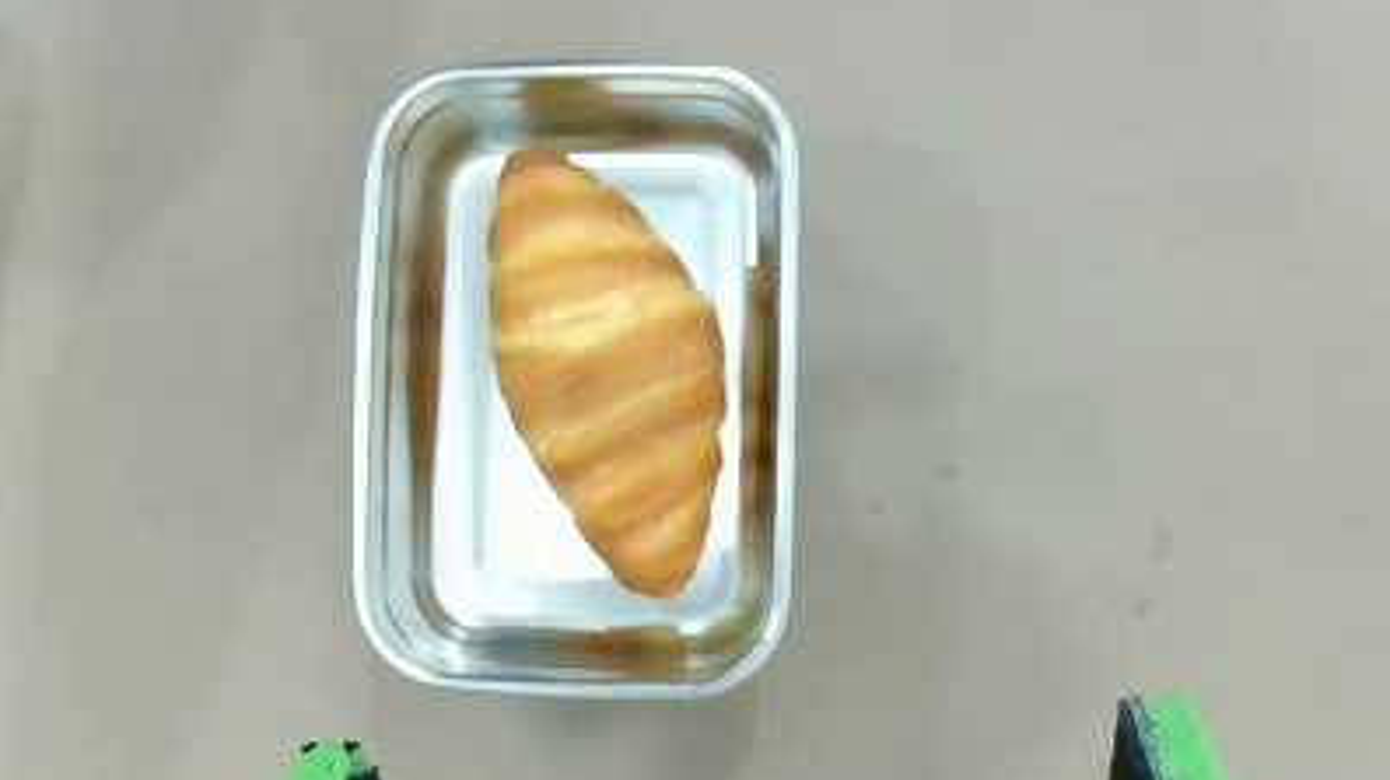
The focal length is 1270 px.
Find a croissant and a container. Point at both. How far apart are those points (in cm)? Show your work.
Croissant: at (603, 327), depth: about 36.6 cm
Container: at (481, 589), depth: about 41.6 cm
Difference in the image plane: about 9.4 cm
Depth difference = 41.6 - 36.6 = 5.0 cm
Distance = sqrt(difference in the image plane^2 + depth difference^2) = sqrt(9.4^2 + 5.0^2) = 10.6 cm
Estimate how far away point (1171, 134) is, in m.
0.42
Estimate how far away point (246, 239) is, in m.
0.42
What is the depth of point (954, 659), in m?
0.41
